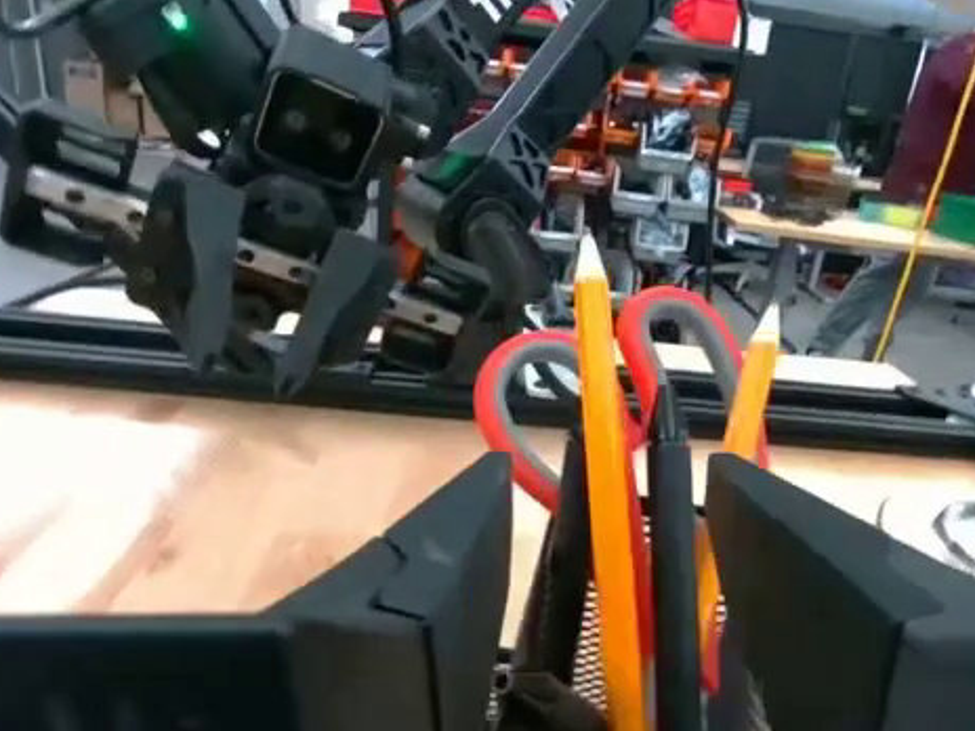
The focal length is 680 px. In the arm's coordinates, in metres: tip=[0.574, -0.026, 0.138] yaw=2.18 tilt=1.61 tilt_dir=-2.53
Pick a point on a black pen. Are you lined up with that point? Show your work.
Black pen: pixel (667, 507)
Going straight down, the gripper lands at: (572, 706)
Error right in the picture ≈ 0.016 m
Error up in the picture ≈ 0.021 m
Picture right, in the arm's axes = (cos(yaw), sin(yaw)) = (cos(2.18), sin(2.18)) = (-0.572, 0.820)
Picture up, in the arm's axes = (-sin(yaw), cos(yaw)) = (-0.820, -0.572)
Move = error right × picture right + error up × picture up = 0.016 × (-0.572, 0.820) + 0.021 × (-0.820, -0.572) = (-0.026, 0.001) m
New position = tip + move = (0.574, -0.026) + (-0.026, 0.001) = (0.548, -0.025) m
Distance to move = √((-0.026)² + 0.001²) = 0.026 m
Lined up (within 0.02 m)? 0.026 ≥ 0.02, so no
